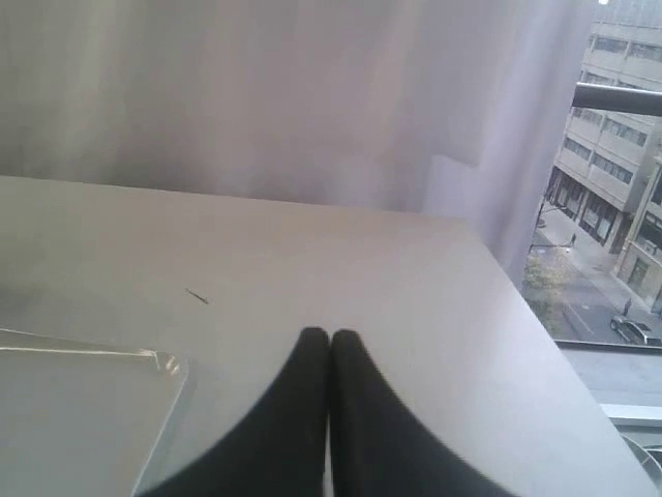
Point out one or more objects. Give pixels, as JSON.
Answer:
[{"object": "window", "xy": [610, 207]}]

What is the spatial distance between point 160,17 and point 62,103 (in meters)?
0.19

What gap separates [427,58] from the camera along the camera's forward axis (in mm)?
693

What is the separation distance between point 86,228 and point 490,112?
550 millimetres

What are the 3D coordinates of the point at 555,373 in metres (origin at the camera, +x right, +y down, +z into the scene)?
(0.193, 0.126, 0.439)

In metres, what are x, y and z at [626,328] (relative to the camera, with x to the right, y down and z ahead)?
(1.021, 0.355, 1.772)

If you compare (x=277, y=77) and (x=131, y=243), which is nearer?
(x=131, y=243)

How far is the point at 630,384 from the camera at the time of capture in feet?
4.88

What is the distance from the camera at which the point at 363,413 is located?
0.08 meters

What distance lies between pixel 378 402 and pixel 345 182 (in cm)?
68.7

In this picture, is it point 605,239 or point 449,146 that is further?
point 605,239

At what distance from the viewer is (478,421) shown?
1.242ft

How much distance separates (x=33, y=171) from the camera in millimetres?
757

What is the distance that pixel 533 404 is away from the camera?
402mm

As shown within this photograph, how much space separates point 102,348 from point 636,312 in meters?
1.93

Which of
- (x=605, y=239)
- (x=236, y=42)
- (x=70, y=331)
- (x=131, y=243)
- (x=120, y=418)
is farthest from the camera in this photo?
(x=605, y=239)

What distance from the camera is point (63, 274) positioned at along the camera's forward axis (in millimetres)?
507

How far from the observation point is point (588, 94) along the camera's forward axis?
3.879ft
